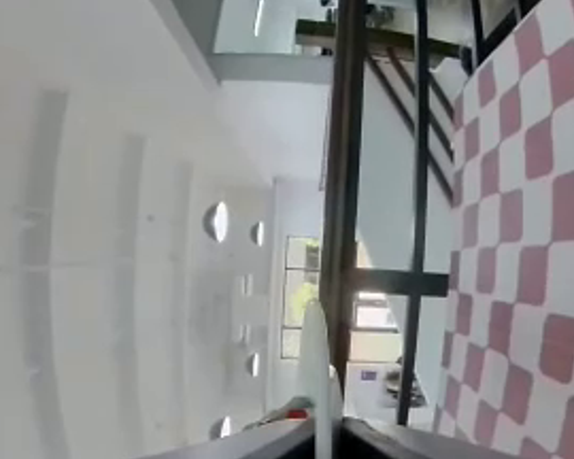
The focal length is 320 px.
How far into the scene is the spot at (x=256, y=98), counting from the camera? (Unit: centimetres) Around 363.0 centimetres.
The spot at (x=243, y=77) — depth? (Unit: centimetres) Around 332.4 centimetres.
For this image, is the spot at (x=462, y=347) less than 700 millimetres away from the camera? Yes.
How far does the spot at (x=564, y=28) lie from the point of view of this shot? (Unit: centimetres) Around 29.4 centimetres.
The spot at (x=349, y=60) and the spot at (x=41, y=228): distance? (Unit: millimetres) Around 3186 millimetres.
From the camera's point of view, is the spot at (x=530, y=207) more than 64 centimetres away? No.
